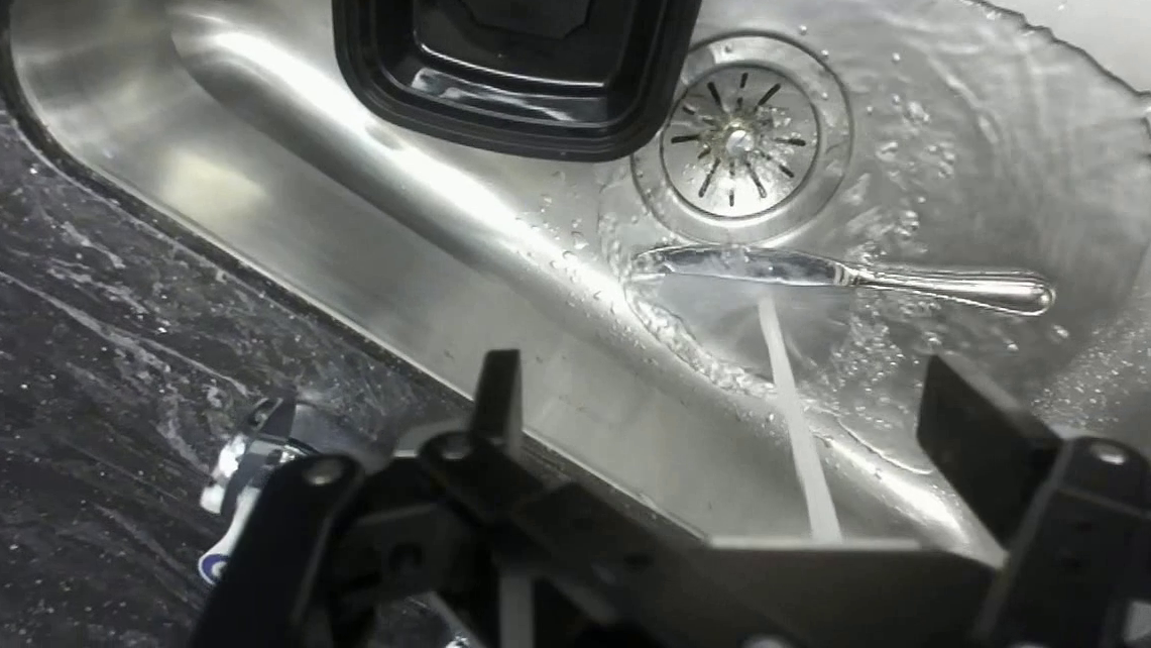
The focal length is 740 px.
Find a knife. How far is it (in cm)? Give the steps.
Position in the image: (954, 287)
Endpoints: (634, 258), (1054, 295)
Span in the image = √((1054 - 634)² + (295 - 258)²) = 422 px
Physical span ≈ 23.0 cm
Distance from the camera = focal length · physical span / span in the image = 740 · 23.0 / 422 = 40.3 cm
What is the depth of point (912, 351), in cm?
42.9
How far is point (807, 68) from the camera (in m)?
0.364
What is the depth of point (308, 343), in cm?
28.6
